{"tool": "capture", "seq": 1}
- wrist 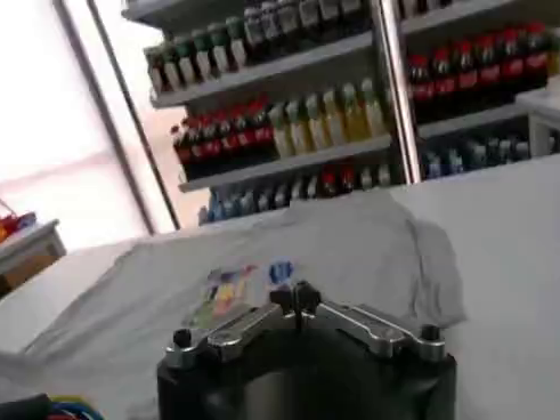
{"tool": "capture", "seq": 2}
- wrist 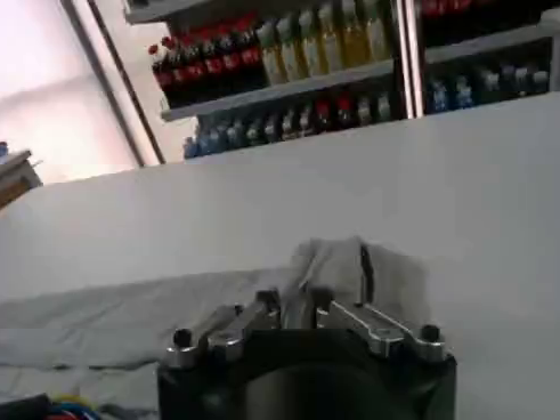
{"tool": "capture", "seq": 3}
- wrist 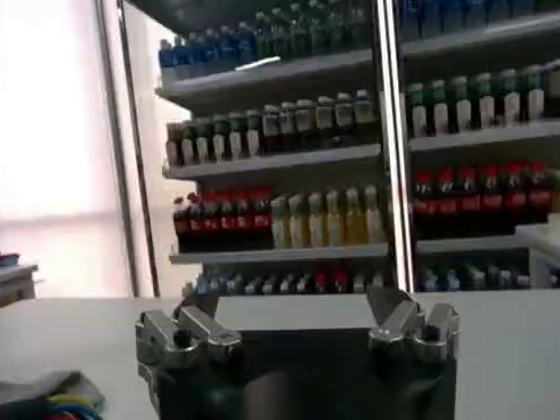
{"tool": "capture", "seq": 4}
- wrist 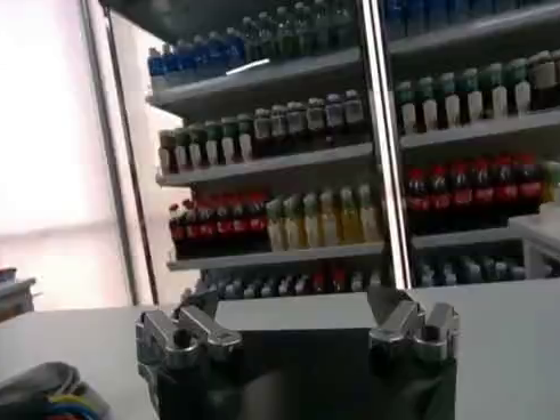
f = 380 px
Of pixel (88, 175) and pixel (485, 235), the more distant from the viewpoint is pixel (88, 175).
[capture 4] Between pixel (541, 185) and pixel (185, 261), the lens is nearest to pixel (541, 185).
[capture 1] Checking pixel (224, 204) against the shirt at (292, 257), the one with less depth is the shirt at (292, 257).
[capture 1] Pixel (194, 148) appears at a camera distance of 1.56 metres.
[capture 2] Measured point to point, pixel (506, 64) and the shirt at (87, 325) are 1.44 metres apart.
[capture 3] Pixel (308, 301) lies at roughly 0.64 metres from the camera.
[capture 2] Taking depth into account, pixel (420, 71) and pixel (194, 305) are 1.06 metres apart.
